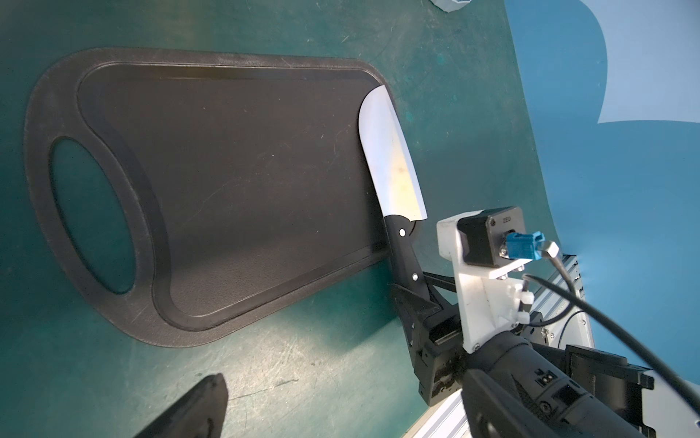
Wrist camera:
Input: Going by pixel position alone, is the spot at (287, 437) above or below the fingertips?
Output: below
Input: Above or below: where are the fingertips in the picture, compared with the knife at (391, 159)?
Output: below
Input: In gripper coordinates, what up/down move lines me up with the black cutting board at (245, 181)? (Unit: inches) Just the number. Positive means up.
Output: 1.2
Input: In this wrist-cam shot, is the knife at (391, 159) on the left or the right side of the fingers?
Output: right
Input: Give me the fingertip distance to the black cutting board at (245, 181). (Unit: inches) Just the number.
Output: 6.5
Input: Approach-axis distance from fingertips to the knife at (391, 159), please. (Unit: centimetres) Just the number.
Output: 21.9
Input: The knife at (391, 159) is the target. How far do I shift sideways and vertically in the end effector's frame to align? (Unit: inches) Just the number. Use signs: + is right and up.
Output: 2.0, 1.2
